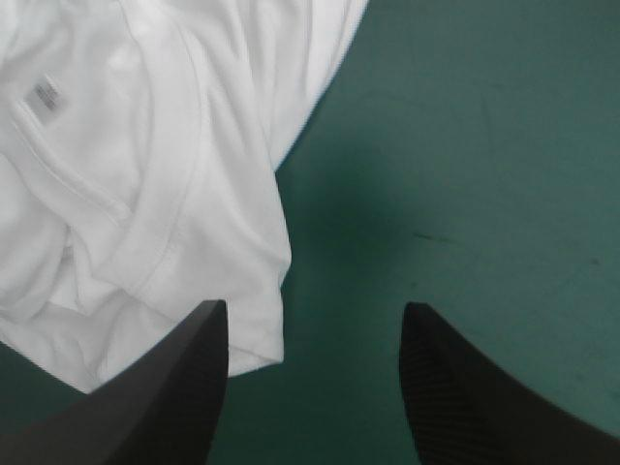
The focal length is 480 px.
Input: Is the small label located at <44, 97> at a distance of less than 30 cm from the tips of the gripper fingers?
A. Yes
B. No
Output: A
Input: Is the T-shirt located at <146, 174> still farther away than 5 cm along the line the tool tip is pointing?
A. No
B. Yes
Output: B
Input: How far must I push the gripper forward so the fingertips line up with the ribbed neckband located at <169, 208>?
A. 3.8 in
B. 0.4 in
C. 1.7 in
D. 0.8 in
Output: A
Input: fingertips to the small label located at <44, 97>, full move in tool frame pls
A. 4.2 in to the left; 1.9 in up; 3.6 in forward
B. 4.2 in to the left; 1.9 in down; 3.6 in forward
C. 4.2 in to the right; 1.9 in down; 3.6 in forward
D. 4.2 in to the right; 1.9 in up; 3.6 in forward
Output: A
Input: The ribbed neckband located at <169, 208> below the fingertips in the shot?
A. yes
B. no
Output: B
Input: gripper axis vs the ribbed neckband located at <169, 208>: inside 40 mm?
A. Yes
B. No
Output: B
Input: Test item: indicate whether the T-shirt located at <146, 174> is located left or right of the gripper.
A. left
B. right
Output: A
